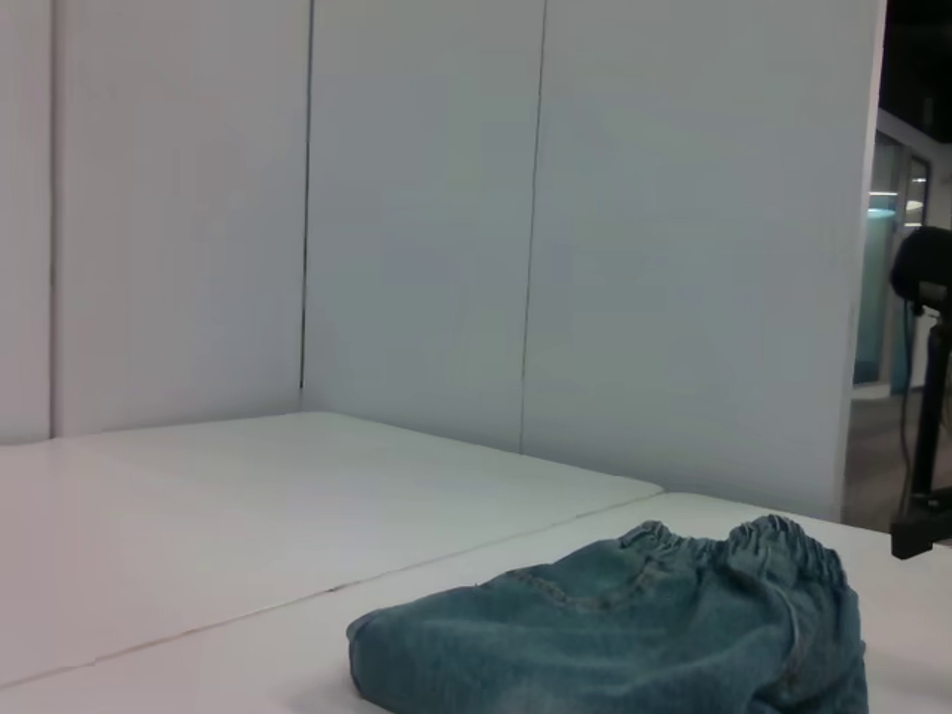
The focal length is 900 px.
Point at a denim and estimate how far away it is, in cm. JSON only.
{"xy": [652, 621], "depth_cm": 46.6}
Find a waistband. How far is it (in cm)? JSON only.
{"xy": [801, 551], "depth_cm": 46.9}
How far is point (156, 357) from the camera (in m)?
1.157
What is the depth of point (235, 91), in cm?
120.9
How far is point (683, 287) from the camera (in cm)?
101.0
